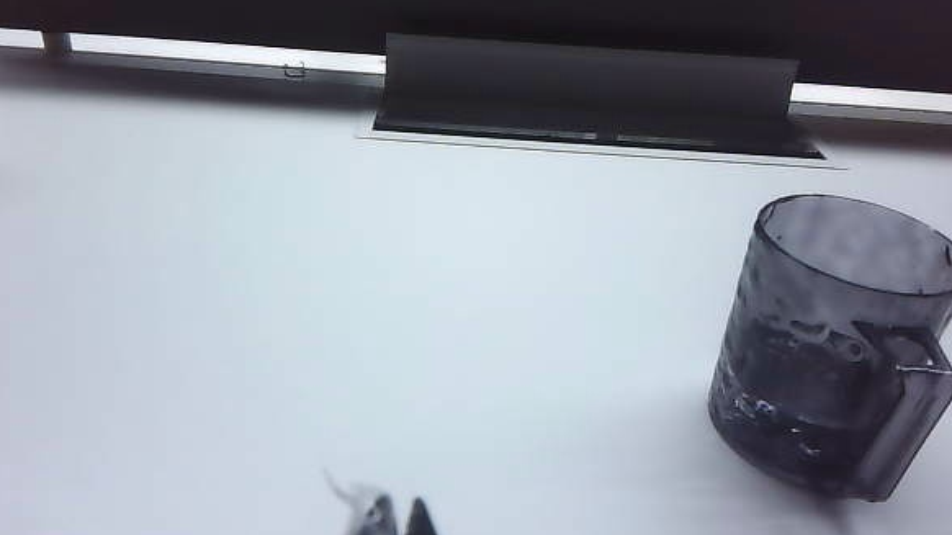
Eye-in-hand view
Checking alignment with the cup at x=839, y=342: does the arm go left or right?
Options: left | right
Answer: right
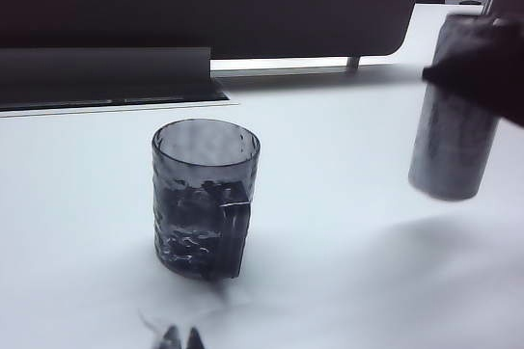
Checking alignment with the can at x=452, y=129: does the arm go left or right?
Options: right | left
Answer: right
